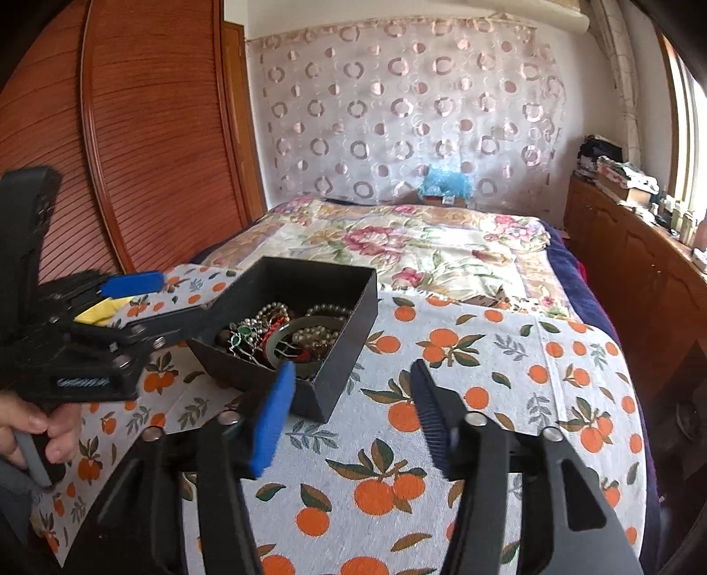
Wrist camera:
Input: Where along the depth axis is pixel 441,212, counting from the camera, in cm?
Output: ~121.7 cm.
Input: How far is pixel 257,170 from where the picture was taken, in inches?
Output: ~81.6 in.
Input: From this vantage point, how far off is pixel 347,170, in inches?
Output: ~76.3 in.
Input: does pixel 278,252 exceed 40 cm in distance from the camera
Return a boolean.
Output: True
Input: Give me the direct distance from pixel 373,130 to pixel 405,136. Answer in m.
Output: ~0.233 m.
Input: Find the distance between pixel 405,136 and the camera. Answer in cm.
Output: ~167.3 cm.
